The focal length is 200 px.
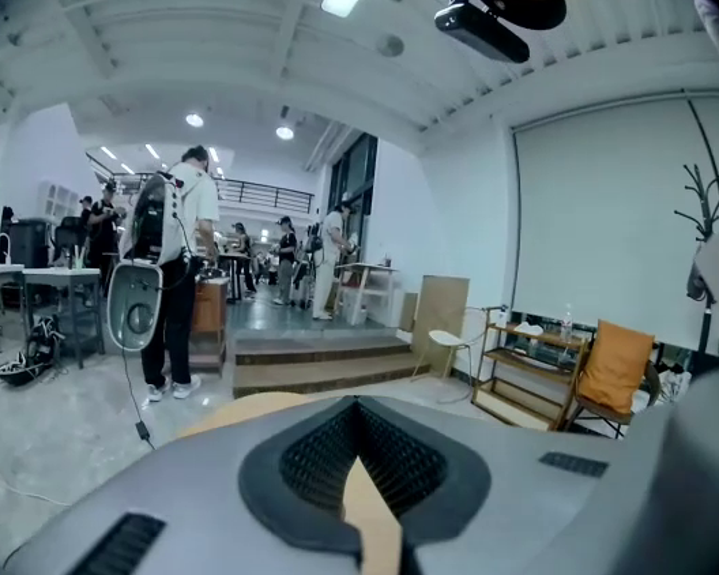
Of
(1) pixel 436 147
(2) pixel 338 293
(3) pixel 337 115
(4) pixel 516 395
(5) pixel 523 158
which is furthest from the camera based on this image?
(2) pixel 338 293

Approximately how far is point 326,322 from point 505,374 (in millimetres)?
1967

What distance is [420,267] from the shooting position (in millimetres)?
2466

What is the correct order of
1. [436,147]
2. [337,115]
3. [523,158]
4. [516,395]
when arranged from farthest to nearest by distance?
[436,147]
[337,115]
[523,158]
[516,395]

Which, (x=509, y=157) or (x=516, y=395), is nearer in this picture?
(x=516, y=395)

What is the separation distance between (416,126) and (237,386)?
11.012 feet

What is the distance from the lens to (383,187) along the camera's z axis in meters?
3.270

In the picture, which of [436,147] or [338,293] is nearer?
[436,147]

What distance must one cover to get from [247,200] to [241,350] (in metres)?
5.211

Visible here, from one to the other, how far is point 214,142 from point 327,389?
6928 millimetres

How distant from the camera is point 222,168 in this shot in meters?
4.801

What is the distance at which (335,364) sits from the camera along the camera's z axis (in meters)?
1.740

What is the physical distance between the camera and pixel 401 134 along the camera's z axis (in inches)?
87.61

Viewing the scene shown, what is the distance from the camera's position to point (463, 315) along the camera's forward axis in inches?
73.91

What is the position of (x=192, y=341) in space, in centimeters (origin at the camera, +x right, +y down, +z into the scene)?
(-142.4, 44.9, 143.7)

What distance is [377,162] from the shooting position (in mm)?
3440

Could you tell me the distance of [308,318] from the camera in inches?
102.56

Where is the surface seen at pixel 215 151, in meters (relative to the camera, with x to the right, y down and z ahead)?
(-4.042, -3.909, 4.570)

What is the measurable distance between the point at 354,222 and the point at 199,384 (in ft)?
14.501

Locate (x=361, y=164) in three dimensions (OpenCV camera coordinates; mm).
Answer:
(60, -3131, 4822)

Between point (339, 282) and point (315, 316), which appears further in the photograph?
point (339, 282)

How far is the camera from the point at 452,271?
6.689 ft

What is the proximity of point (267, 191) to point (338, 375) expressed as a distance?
5.710 metres
